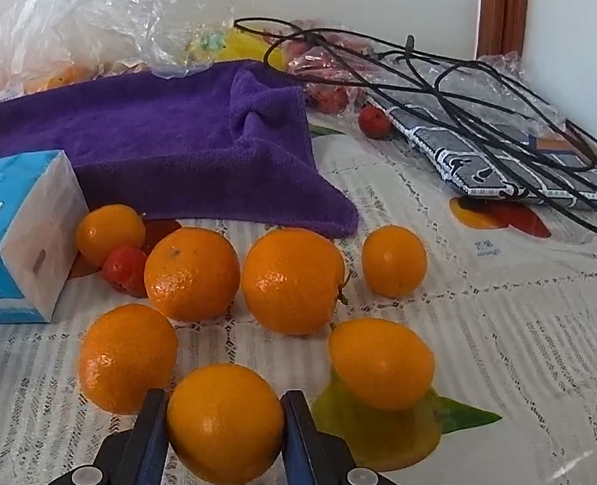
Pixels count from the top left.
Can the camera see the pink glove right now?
Nope.
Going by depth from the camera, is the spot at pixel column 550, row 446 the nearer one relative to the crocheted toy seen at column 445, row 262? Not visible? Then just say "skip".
skip
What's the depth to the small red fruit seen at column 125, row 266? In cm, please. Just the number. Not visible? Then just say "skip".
17.4
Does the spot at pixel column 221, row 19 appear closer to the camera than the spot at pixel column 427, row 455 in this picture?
Nope.
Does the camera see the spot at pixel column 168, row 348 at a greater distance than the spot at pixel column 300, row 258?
Nope.
